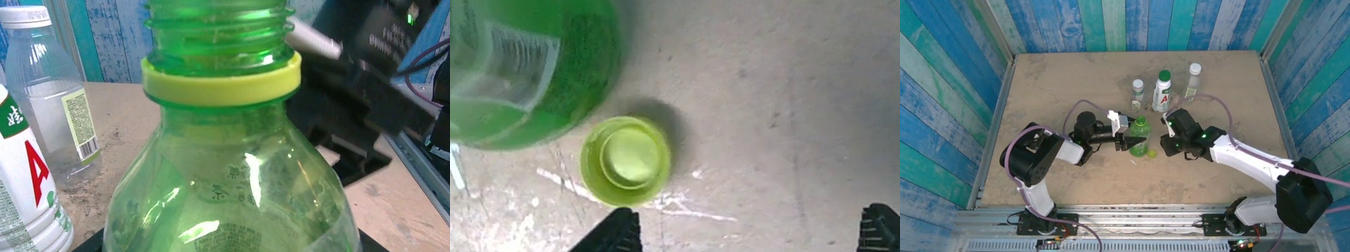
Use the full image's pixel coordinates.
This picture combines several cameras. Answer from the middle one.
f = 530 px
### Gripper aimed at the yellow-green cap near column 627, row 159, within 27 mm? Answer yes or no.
no

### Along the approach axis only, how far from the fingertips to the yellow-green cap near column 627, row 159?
around 7 cm

